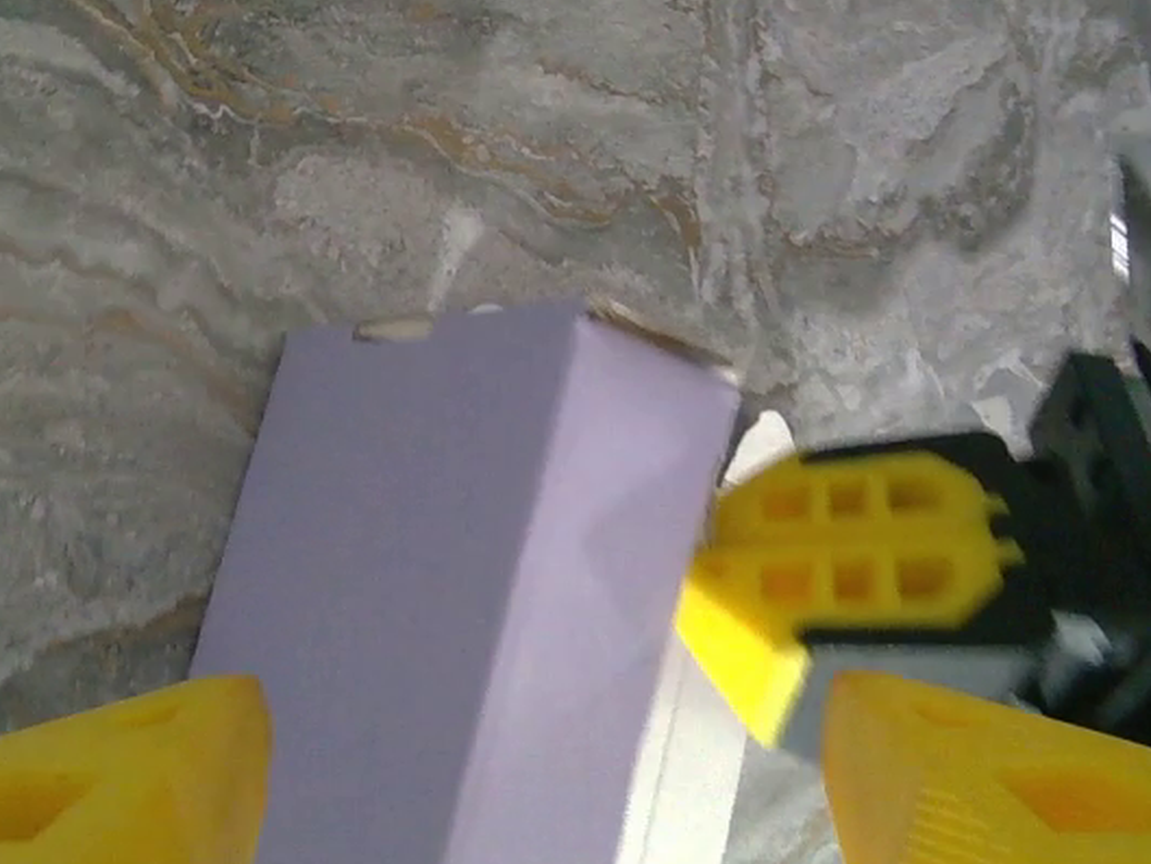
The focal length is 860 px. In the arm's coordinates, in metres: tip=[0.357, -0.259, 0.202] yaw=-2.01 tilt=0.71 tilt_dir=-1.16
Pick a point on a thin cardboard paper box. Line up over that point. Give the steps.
Thin cardboard paper box: pixel (468, 519)
Spot straight below the gripper: (289, 585)
Offset right in the picture ≈ 0.017 m
Offset up in the picture ≈ 0.019 m
Picture right, in the arm's axes = (cos(yaw), sin(yaw)) = (cos(-2.01), sin(-2.01)) = (-0.425, -0.905)
Picture up, in the arm's axes = (-sin(yaw), cos(yaw)) = (0.905, -0.425)
Move = offset right * picture right + offset up * picture up = 0.017 * (-0.425, -0.905) + 0.019 * (0.905, -0.425) = (0.010, -0.023) m
Goal = tip + move = (0.357, -0.259) + (0.010, -0.023) = (0.367, -0.282) m
Length of the move = sqrt(0.010^2 + (-0.023)^2) = 0.025 m
Lined up before the move (within 0.02 m)? 0.025 >= 0.02, so no
